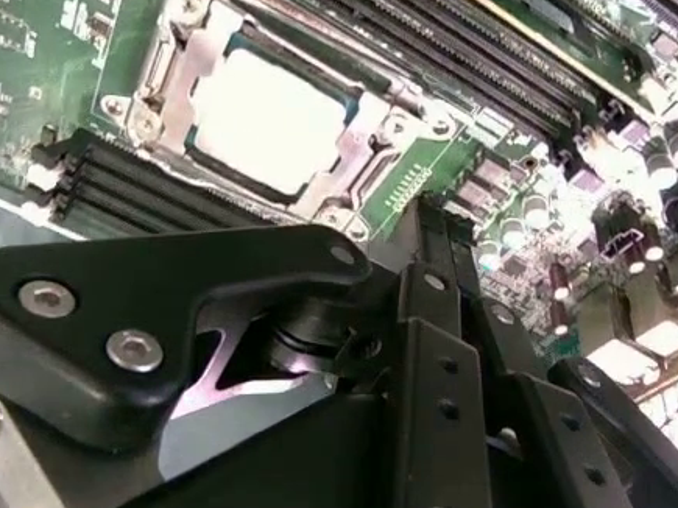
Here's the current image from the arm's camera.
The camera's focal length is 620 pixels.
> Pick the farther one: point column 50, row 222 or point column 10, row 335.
point column 50, row 222
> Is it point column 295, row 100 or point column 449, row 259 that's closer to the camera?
point column 449, row 259
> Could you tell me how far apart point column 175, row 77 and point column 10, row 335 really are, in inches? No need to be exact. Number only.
6
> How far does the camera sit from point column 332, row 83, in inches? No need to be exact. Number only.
7
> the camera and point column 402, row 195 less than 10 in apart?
yes
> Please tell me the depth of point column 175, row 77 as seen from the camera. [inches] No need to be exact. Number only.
8
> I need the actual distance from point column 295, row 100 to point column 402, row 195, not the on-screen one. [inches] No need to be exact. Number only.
2
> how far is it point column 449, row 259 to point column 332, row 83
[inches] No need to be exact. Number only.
3
